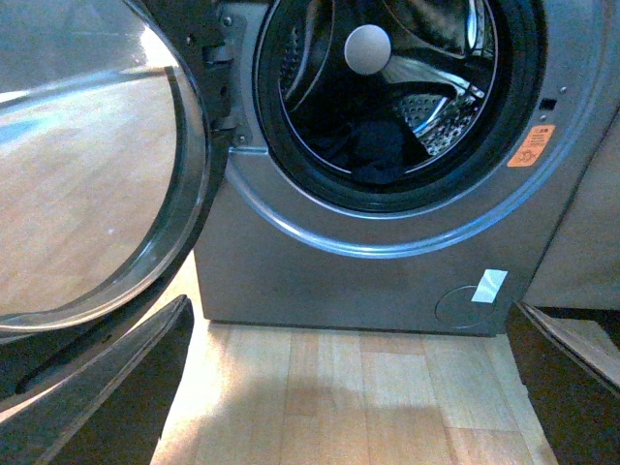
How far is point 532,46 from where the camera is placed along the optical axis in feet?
1.645

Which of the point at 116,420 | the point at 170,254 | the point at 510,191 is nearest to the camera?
the point at 116,420

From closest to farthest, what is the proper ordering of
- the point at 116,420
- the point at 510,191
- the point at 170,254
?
the point at 116,420, the point at 170,254, the point at 510,191

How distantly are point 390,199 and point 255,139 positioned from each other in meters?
0.238

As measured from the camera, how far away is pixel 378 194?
64.0cm

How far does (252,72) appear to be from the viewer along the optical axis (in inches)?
19.56

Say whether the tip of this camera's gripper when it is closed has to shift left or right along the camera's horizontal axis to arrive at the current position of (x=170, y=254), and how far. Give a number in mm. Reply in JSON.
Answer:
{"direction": "left", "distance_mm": 177}

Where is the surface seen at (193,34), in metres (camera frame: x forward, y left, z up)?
(0.404, 0.123, 0.215)

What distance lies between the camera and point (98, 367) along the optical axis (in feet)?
0.236

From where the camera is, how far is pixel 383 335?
0.786 metres

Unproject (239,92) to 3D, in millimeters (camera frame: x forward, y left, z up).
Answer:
(508, 92, 192)

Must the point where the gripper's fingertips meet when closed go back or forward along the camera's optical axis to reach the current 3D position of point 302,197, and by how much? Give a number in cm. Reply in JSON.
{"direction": "forward", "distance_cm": 50.8}

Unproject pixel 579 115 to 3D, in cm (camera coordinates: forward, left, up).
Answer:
(51.6, -36.4, 16.5)

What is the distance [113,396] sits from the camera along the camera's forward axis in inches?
2.64

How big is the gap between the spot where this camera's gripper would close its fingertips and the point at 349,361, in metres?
0.672

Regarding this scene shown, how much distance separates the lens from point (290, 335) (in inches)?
30.48

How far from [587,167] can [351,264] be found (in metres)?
0.390

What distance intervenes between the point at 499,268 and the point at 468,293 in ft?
0.238

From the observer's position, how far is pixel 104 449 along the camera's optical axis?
0.066 metres

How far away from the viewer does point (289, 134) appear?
1.985 feet

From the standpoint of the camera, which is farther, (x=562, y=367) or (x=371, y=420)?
(x=371, y=420)

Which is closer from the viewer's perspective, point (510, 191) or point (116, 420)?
point (116, 420)

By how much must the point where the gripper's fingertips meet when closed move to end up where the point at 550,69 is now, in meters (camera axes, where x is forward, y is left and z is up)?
(0.386, -0.297, 0.234)

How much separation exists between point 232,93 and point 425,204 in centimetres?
34.0

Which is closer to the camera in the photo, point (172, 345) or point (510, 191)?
point (172, 345)

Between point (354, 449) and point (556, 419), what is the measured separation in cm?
59.4

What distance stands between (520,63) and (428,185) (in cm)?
21.0
